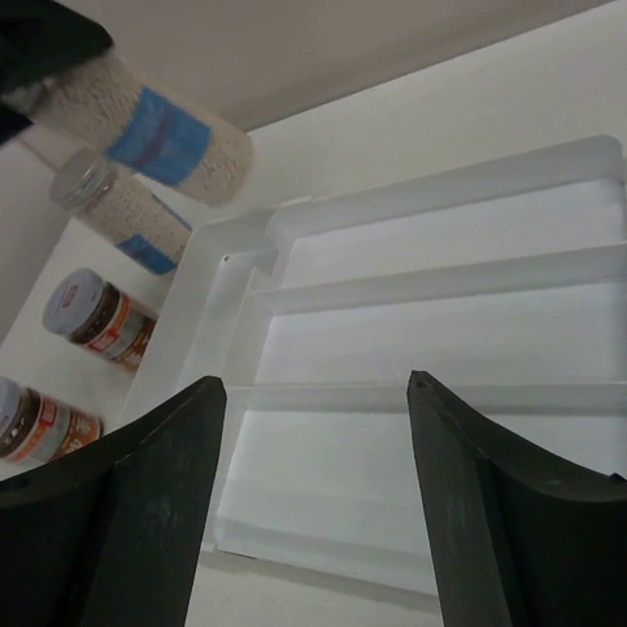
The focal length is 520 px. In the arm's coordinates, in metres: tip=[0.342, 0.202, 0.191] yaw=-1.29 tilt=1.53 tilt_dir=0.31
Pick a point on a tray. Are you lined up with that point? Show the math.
Tray: at (485, 274)
Spot straight below the gripper: (489, 525)
Offset right in the image ~ 0.031 m
Offset up in the image ~ 0.142 m
Image right, in the arm's axes = (cos(yaw), sin(yaw)) = (cos(-1.29), sin(-1.29)) = (0.277, -0.961)
Image up, in the arm's axes = (-sin(yaw), cos(yaw)) = (0.961, 0.277)
Move = offset right * image right + offset up * image up = 0.031 * (0.277, -0.961) + 0.142 * (0.961, 0.277) = (0.145, 0.010) m
Target = tip + move = (0.342, 0.202) + (0.145, 0.010) = (0.487, 0.212) m
Length of the move = sqrt(0.145**2 + 0.010**2) = 0.145 m
Lined up (within 0.02 m)? 0.145 >= 0.02, so no
